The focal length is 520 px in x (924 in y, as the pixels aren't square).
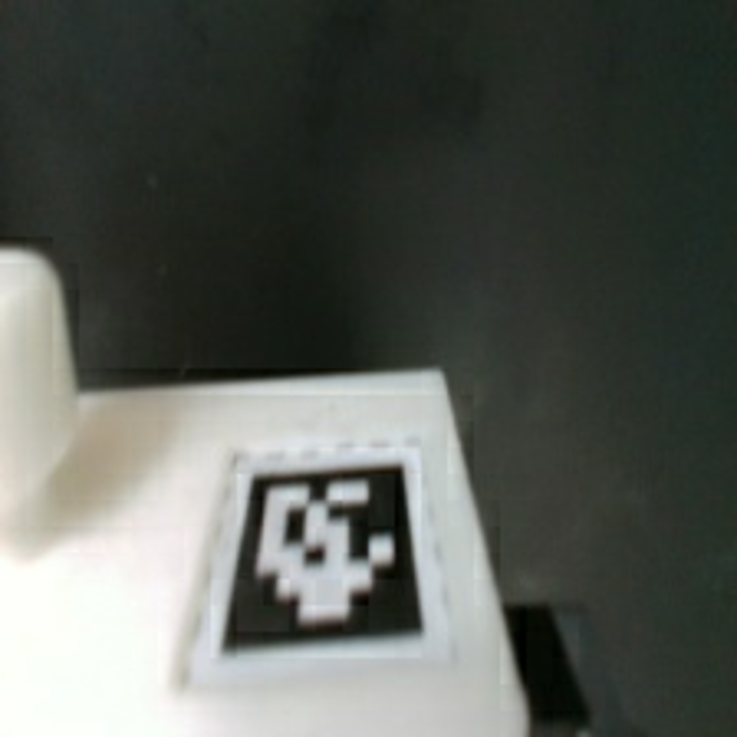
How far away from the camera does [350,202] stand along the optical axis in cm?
12.6

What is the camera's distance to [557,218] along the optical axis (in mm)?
129

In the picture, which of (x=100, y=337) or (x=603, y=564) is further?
(x=603, y=564)

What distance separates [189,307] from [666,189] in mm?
119

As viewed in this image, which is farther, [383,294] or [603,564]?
[603,564]

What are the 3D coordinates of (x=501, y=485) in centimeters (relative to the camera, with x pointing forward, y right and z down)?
(14.6, 3.6, 1.9)

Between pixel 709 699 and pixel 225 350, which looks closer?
pixel 225 350

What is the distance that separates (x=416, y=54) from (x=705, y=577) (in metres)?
0.125

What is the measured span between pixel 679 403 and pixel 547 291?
0.144 ft

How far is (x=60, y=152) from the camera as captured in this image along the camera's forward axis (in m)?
0.119

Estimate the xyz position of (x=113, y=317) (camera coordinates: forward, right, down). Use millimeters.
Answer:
(129, -64, -6)

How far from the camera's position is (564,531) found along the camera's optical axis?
15.1 cm

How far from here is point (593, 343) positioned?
0.138 meters

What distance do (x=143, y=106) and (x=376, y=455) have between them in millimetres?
80

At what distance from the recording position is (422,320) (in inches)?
5.27

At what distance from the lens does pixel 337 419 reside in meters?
0.078

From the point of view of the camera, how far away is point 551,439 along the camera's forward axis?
0.144m

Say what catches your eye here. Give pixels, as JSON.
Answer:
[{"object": "rounded white knob", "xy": [27, 363]}]
